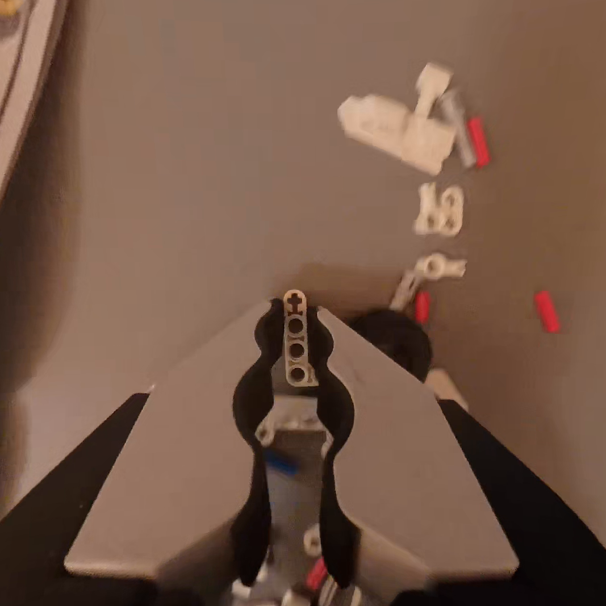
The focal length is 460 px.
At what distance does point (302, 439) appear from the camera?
156 millimetres

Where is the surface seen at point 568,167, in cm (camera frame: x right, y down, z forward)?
(9.6, -4.7, 17.2)

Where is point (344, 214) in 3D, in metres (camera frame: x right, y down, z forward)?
(0.014, -0.028, 0.159)

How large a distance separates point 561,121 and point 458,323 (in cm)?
8.0

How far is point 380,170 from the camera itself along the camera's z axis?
6.32 inches

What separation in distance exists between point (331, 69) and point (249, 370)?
0.352 ft

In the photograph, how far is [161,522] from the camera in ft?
0.219

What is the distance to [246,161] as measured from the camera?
0.153m

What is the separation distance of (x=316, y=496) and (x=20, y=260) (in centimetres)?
12.3

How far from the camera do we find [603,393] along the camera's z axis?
17.4cm

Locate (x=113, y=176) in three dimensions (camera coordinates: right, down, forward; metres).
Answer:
(-0.058, -0.037, 0.147)

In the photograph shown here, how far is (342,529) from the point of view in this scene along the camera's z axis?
0.070m

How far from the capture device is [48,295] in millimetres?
143

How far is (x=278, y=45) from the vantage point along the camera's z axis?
15.5 centimetres

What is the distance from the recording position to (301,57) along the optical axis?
15.7 centimetres
